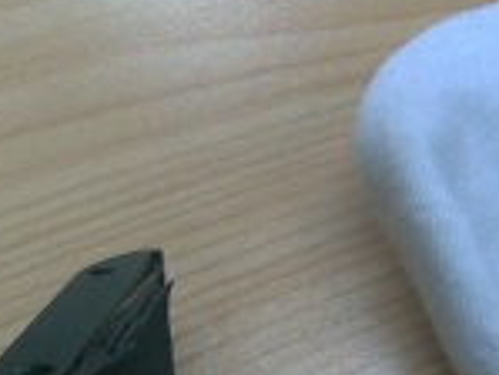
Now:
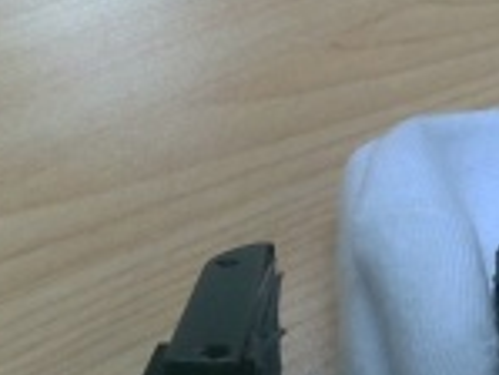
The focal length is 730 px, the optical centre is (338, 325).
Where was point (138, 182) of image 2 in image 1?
[370, 23]
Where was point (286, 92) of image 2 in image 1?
out of view
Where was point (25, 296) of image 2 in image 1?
[260, 112]
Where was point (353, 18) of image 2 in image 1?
out of view
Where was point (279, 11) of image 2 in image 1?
out of view
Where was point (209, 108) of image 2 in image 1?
out of view
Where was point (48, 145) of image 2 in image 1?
out of view
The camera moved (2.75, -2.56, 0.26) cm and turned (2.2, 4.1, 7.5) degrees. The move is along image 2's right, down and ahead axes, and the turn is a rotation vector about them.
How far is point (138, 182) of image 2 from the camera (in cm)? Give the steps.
Match in image 1: (370, 23)
Lens distortion: small
With the camera's turn undone = (370, 23) rotated by (-2.2, -4.1, -7.5) degrees = (280, 57)
Disparity in x = 280 − 138 = 142 px
Pixels from centre = 280 − 338 = -58 px
Depth = (focal length × move right − pixels from centre × move ahead) ÷ disparity = (730 × 2.75 − (-58) × 0.26) ÷ 142 = (2007.5 − (-15.08)) ÷ 142 = 2022.58 ÷ 142 = 14.2 cm
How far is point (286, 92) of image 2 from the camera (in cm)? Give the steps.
Match in image 1: out of view, so can't triangulate
Depth ≈ 15.4 cm
